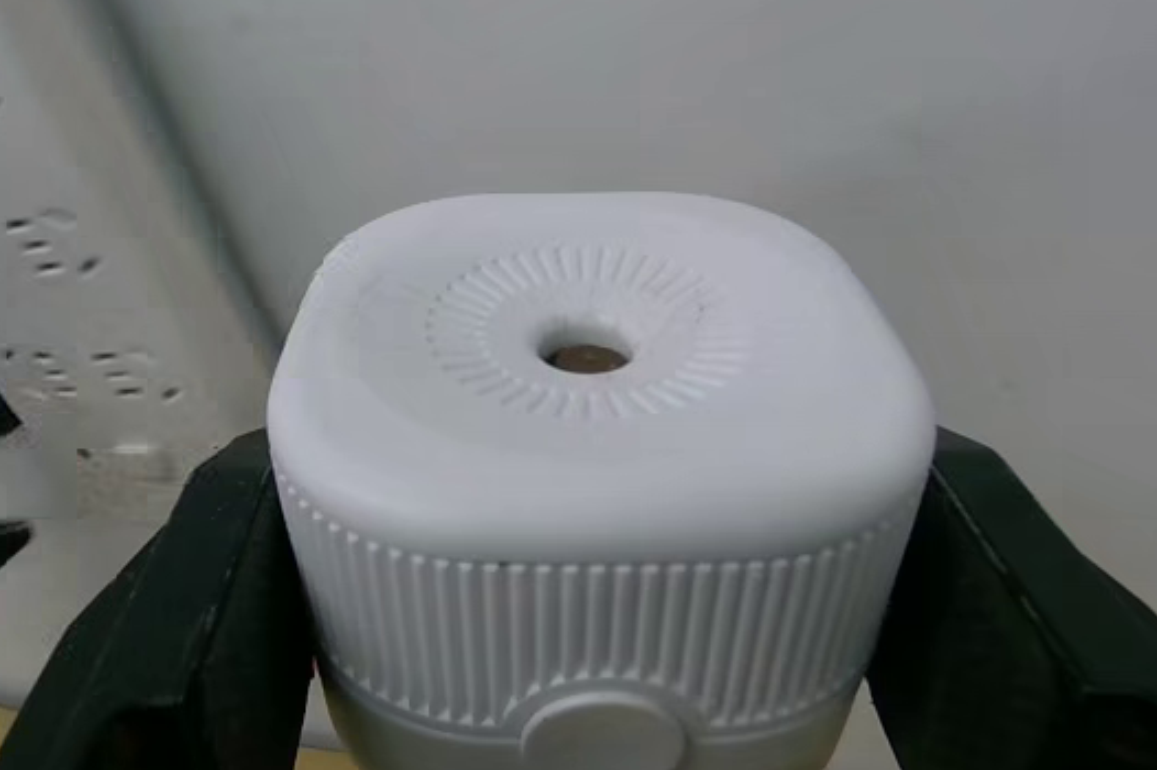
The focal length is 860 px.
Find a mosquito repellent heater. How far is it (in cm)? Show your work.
Position in the image: (603, 443)
Edges: (287, 515), (913, 515)
Size in the image = 913 − 287 = 626 px
True size ≈ 4.9 cm
Distance from the camera = focal length × true size / size in the image = 860 × 4.9 / 626 = 6.7 cm
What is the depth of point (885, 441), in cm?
6.5
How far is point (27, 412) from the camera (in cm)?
26.2
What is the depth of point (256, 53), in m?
0.201
